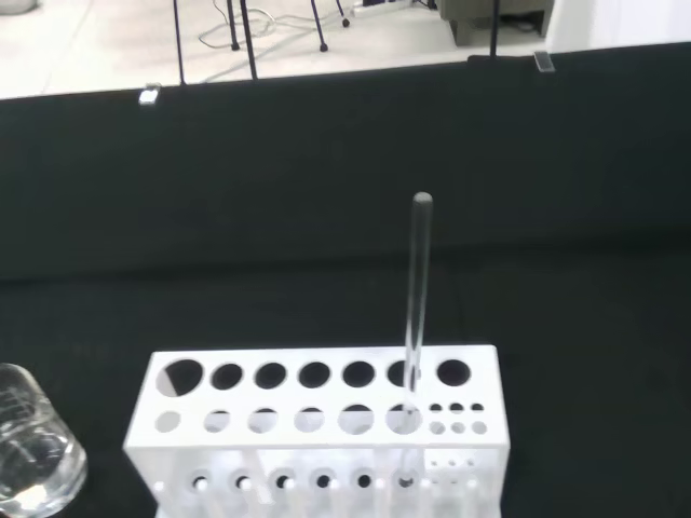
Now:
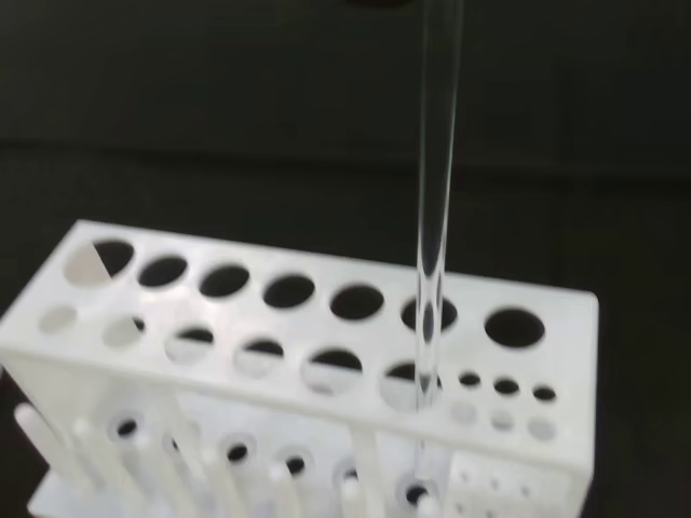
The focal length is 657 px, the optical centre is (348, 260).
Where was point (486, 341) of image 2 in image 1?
[439, 384]
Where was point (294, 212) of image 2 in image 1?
[269, 302]
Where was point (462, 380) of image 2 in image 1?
[430, 409]
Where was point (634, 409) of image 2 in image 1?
[524, 401]
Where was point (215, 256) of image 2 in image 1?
[259, 360]
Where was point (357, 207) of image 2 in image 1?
[315, 291]
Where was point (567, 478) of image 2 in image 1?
[496, 451]
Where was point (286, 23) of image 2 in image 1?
[215, 142]
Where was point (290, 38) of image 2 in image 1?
[222, 155]
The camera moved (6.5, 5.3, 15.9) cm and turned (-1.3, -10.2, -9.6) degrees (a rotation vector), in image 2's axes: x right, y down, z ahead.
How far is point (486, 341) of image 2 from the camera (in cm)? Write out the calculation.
In image 1: (439, 384)
Lens distortion: small
With the camera's turn undone = (439, 384) rotated by (1.3, 10.2, 9.6) degrees = (539, 397)
Disparity in y = 397 - 341 = 56 px
Pixels from centre = 397 - 260 = 137 px
Depth = (focal length * move down - pixels from centre * move ahead) / disparity = (657 * 5.3 - 137 * 15.9) / 56 = (3482.1 - 2178.3) / 56 = 1303.8 / 56 = 23.3 cm
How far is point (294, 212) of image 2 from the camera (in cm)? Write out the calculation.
In image 1: (269, 302)
Lens distortion: small
With the camera's turn undone = (269, 302) rotated by (1.3, 10.2, 9.6) degrees = (381, 283)
Disparity in x = 381 - 294 = 87 px
Pixels from centre = 381 - 348 = 33 px
Depth = (focal length * move right - pixels from centre * move ahead) / disparity = (657 * 6.5 - 33 * 15.9) / 87 = (4270.5 - 524.7) / 87 = 3745.8 / 87 = 43.1 cm
